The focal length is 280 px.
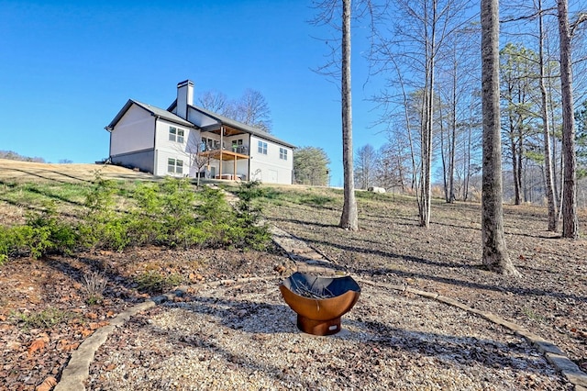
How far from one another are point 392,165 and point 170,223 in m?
14.1

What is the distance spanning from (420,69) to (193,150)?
618 inches

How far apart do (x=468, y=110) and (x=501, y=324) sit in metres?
15.6

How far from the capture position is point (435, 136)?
55.7ft

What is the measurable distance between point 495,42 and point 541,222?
330 inches

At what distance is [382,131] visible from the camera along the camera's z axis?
9500mm

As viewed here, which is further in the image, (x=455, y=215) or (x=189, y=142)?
(x=189, y=142)

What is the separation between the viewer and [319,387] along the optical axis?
1.67 metres

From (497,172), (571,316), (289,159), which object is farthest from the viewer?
(289,159)

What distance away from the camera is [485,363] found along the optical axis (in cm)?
197

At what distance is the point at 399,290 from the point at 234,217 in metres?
2.95

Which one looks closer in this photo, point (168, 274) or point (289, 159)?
point (168, 274)

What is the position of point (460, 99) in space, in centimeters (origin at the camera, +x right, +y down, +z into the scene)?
(877, -502, 1464)

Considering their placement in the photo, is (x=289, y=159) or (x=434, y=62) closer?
(x=434, y=62)

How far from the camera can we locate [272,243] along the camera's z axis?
5.36 meters

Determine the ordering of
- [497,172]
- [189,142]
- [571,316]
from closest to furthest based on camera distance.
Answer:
1. [571,316]
2. [497,172]
3. [189,142]

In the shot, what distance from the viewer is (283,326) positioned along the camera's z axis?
2.46 m

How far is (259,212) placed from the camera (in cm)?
525

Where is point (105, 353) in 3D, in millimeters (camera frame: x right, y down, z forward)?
(-1300, 1091, 1927)

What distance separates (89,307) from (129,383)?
1.39 meters

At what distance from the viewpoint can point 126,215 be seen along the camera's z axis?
4.59 metres

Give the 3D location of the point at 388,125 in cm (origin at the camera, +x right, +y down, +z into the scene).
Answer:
(324, -240, 955)

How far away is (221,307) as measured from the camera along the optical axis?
2863 millimetres
